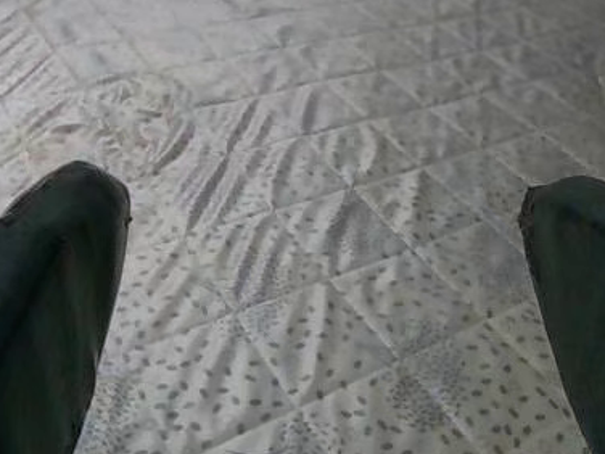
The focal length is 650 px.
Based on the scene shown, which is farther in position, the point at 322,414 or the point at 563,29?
the point at 563,29

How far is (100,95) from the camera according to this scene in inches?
30.42

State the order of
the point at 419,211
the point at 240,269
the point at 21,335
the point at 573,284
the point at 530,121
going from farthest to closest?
the point at 530,121 > the point at 419,211 > the point at 240,269 > the point at 573,284 > the point at 21,335

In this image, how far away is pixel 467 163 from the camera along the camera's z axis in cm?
76.3

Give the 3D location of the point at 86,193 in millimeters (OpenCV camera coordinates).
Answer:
(-29, -4, 86)

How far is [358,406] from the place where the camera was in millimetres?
520

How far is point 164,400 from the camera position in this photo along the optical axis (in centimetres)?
50.2

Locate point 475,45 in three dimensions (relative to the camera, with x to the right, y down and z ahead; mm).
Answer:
(260, -273, 976)

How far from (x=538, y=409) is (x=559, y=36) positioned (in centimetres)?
69.9

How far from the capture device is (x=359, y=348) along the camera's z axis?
1.832 ft

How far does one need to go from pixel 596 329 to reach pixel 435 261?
1.855 ft

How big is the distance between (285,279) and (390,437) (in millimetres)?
165

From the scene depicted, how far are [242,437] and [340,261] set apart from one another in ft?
0.650

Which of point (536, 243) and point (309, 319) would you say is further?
point (309, 319)

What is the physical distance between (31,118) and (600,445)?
2.441 feet

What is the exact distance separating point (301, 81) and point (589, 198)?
779 mm

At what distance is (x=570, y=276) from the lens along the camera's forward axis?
0.091 meters

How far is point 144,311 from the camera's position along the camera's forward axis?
21.88 inches

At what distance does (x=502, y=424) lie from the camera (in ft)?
1.727

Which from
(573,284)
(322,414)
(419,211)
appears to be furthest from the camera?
(419,211)

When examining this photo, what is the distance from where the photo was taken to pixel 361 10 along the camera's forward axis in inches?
40.14

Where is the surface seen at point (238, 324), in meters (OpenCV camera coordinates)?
(-0.054, 0.081, 0.560)

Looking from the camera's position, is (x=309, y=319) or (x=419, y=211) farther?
(x=419, y=211)
